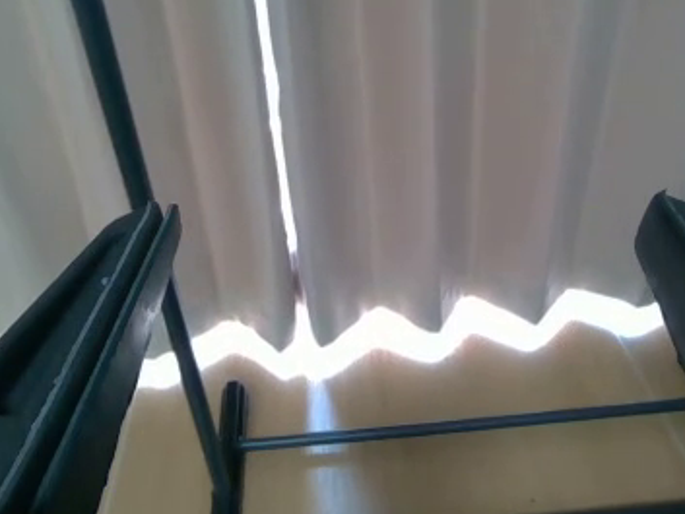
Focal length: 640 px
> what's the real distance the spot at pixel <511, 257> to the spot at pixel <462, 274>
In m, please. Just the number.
0.081
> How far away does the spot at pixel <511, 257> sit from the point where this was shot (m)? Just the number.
0.969
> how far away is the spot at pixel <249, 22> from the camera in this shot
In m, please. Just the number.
0.714
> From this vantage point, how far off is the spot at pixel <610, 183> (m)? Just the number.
0.904
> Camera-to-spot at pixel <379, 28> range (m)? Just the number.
0.753
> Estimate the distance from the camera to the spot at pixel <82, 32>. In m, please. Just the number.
0.452
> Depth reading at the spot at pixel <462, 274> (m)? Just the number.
0.996
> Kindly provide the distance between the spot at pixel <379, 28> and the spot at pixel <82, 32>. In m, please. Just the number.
0.397
